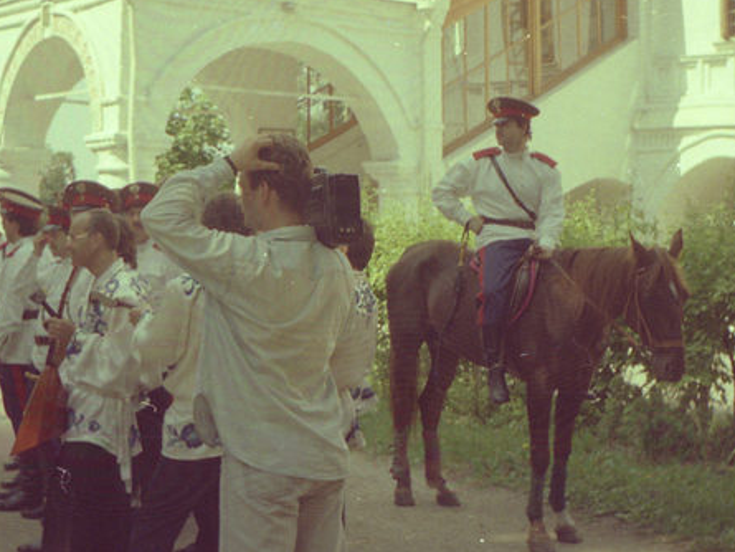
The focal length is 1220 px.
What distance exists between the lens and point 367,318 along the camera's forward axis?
461cm

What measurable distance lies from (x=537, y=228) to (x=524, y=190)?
1.05 feet

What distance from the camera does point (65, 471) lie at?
203 inches

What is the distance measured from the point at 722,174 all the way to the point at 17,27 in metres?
10.7

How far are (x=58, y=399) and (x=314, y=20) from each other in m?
10.3

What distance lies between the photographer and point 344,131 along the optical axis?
63.4ft

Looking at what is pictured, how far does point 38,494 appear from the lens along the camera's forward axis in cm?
759

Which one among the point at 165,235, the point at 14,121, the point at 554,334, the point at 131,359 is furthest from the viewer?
the point at 14,121

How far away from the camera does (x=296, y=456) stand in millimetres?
3552

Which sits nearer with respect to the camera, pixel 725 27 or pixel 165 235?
pixel 165 235

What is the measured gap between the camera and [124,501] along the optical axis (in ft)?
17.1

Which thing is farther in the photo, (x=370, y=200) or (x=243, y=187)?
(x=370, y=200)

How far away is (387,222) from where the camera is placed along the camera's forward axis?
40.4 feet

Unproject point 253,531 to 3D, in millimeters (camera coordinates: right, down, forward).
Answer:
(-328, 723, 3540)

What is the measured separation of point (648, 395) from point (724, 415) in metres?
0.58

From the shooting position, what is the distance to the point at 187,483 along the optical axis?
4697 mm

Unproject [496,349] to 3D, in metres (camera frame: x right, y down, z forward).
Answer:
(0.80, 0.45, 7.77)

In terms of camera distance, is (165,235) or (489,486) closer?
(165,235)

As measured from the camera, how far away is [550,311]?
7.47 m

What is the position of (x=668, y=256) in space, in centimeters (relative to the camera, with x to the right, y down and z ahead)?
(171, -12, 708)

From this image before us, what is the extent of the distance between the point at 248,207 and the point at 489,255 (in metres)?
4.31

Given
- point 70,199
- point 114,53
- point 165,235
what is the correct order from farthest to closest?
point 114,53 → point 70,199 → point 165,235

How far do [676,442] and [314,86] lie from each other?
39.8 ft
